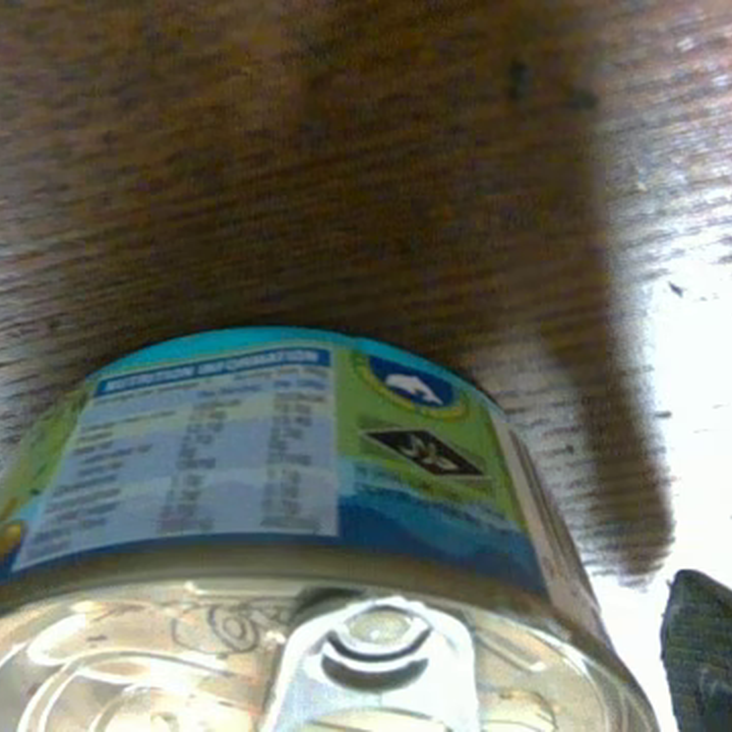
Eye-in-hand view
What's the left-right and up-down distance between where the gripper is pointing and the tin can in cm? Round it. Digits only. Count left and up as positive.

[1, 3]

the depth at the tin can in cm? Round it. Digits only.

5

